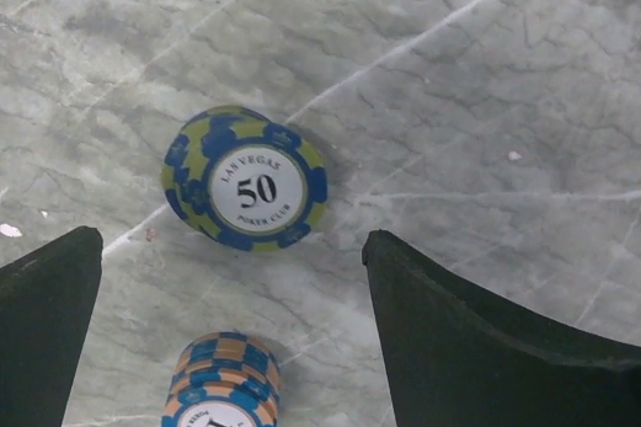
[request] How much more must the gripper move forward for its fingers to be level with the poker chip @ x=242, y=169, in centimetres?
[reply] 1.6 centimetres
